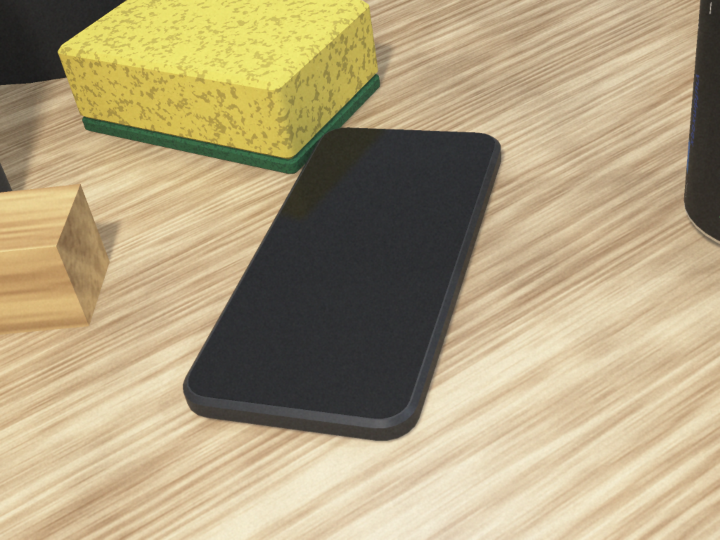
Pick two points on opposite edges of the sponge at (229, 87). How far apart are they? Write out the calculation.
True size ≈ 12.3 cm
Edge pixels: (70, 87), (378, 87)
Size in the image = 378 - 70 = 308 px
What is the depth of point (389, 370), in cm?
27.9
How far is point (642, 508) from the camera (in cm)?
24.3
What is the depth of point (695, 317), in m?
0.29
